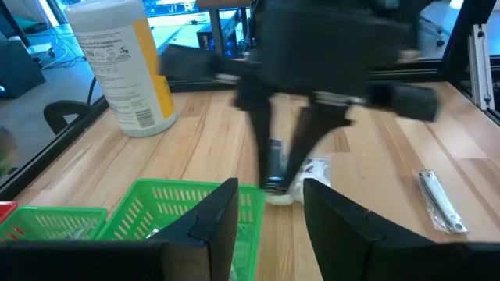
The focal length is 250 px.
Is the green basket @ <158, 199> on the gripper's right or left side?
Left.
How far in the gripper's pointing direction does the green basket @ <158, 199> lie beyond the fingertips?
6.3in.
